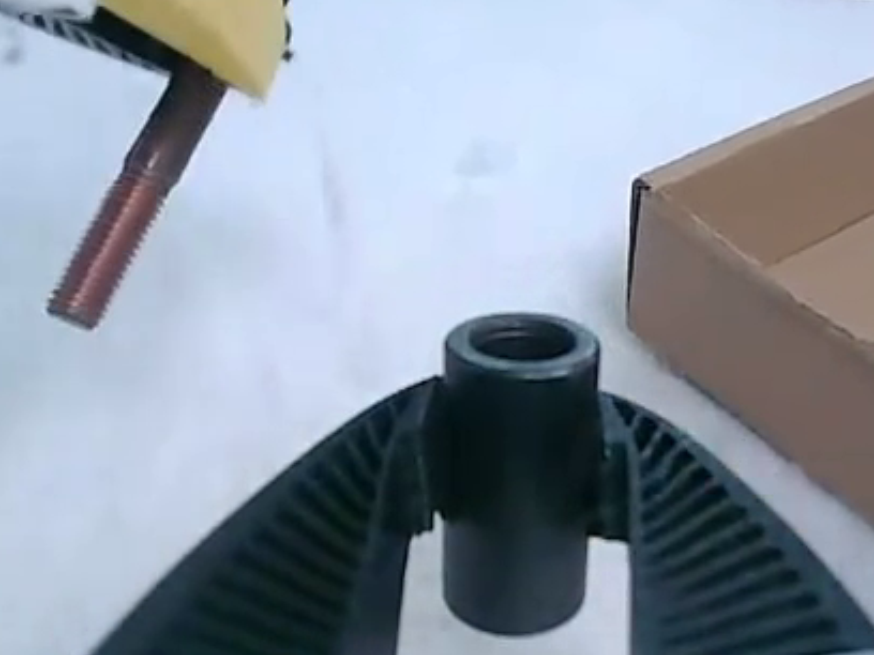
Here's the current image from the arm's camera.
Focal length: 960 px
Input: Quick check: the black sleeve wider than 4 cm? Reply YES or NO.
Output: NO
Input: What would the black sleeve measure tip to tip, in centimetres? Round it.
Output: around 4 cm
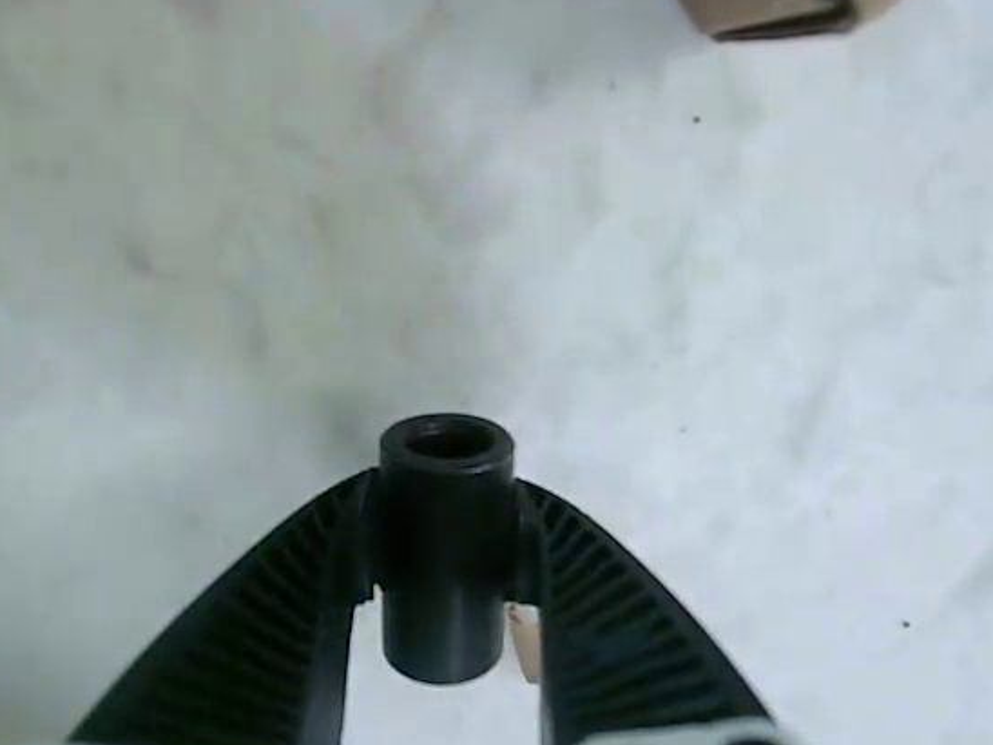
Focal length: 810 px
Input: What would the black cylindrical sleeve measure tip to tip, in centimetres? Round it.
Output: around 4 cm
